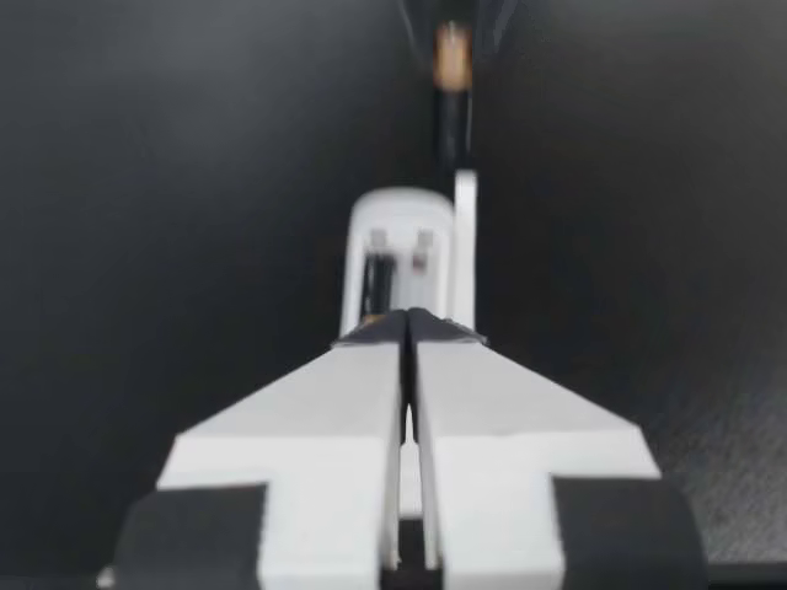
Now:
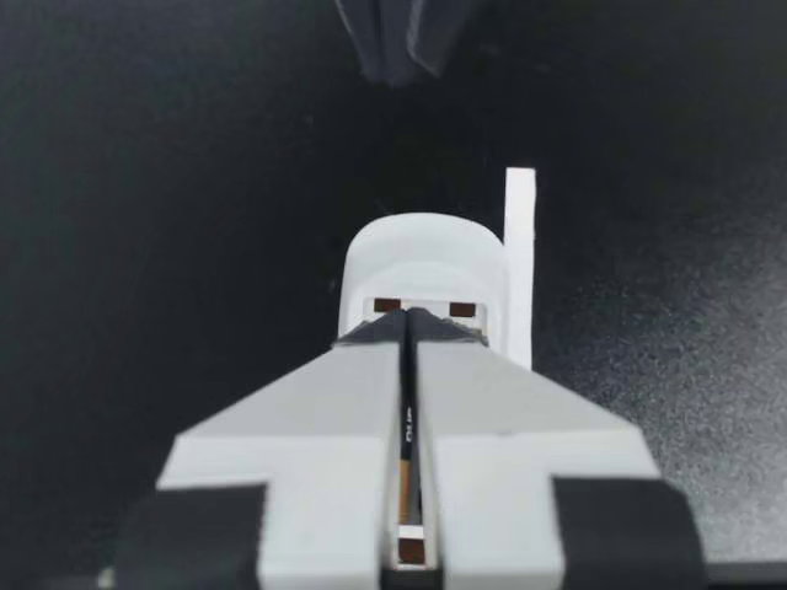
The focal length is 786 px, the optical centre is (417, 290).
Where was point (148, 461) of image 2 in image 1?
[218, 339]
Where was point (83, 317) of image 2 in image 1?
[177, 254]
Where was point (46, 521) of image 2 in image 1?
[147, 376]
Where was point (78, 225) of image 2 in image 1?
[177, 201]
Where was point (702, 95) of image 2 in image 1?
[582, 122]
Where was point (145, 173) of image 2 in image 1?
[222, 171]
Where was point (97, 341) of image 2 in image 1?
[187, 268]
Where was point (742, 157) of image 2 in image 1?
[609, 157]
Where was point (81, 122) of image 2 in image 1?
[181, 142]
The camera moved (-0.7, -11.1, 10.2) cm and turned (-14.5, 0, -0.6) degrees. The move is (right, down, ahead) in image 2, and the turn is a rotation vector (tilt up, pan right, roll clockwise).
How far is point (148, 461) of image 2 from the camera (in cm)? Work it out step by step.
In image 1: (218, 339)
Lens distortion: small
Corrected for the turn = (218, 339) rotated by (14.5, 0, 0.6) degrees = (215, 136)
Disparity in y = 136 - 461 = -325 px
Pixels from centre = 136 - 290 = -154 px
Depth = (focal length · move down - pixels from centre · move ahead) / disparity = (786 · (-11.1) - (-154) · 10.2) / (-325) = (-8724.6 - (-1570.8)) / (-325) = -7153.8 / (-325) = 22.0 cm
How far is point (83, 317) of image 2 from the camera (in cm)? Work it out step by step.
In image 1: (177, 254)
Lens distortion: small
Corrected for the turn = (177, 254) rotated by (14.5, 0, 0.6) degrees = (168, 45)
Disparity in y = 45 - 317 = -272 px
Pixels from centre = 45 - 290 = -245 px
Depth = (focal length · move down - pixels from centre · move ahead) / disparity = (786 · (-11.1) - (-245) · 10.2) / (-272) = (-8724.6 - (-2499)) / (-272) = -6225.6 / (-272) = 22.9 cm
